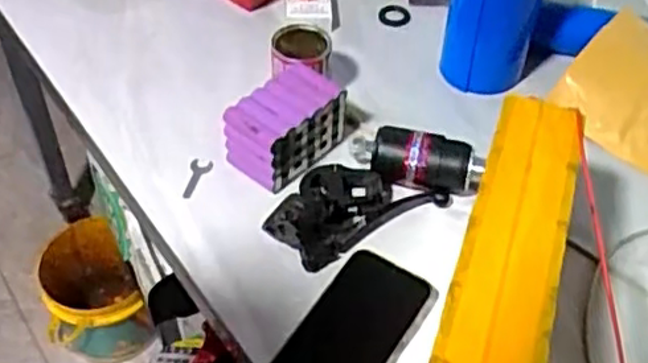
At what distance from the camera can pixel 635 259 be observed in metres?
0.70

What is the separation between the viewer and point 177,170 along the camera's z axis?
78.8 cm

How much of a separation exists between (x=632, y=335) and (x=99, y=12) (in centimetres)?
73.2

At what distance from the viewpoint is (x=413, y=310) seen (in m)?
0.65

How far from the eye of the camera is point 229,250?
713 millimetres

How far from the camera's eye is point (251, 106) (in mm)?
727

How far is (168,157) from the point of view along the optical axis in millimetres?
823

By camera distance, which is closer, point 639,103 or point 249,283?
point 249,283

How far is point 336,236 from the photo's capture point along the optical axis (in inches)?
27.81

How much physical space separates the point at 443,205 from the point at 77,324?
0.84 m

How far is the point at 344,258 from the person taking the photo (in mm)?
699

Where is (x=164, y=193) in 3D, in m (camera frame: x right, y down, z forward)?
(-0.159, 0.011, 0.768)

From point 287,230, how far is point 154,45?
419 mm

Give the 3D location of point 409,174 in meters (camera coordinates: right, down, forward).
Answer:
(0.082, -0.007, 0.743)

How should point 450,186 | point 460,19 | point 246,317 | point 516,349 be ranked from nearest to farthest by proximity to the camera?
point 516,349 → point 246,317 → point 450,186 → point 460,19

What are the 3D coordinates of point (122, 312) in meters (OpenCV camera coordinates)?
(-0.347, 0.223, 1.338)

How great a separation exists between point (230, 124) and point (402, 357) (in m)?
0.26

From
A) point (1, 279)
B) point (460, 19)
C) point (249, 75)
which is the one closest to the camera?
point (460, 19)

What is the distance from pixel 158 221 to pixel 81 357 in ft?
2.69

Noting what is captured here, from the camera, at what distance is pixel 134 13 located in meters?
1.01

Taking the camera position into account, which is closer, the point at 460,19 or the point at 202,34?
the point at 460,19

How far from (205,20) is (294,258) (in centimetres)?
44.5

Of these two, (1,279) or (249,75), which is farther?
(1,279)
